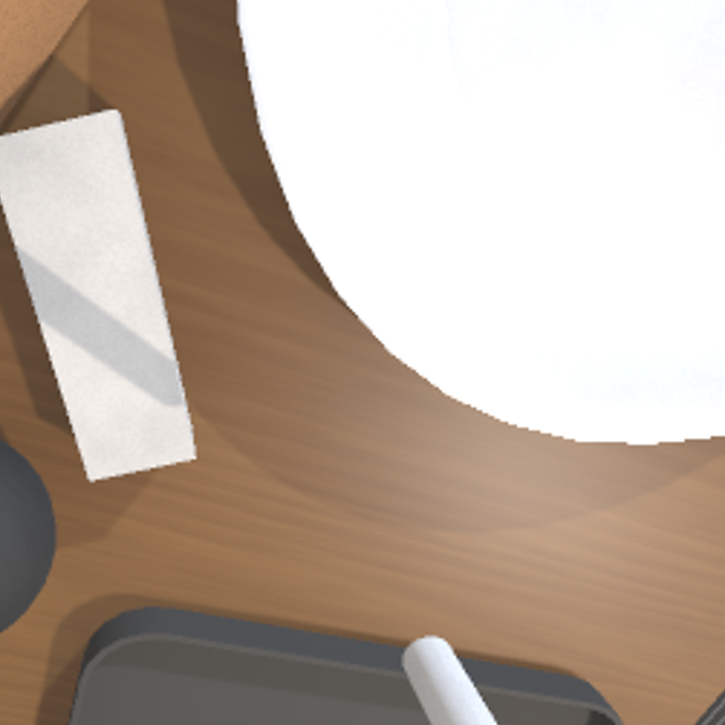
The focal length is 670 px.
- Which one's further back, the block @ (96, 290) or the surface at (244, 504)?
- the surface at (244, 504)
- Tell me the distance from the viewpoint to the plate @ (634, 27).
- 20 centimeters
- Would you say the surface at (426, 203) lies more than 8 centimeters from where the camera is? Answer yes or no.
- yes
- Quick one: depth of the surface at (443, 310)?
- 19 centimeters
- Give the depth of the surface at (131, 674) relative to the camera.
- 21 centimeters
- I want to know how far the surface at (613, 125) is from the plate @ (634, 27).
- 2 centimeters
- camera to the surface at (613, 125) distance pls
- 20 centimeters
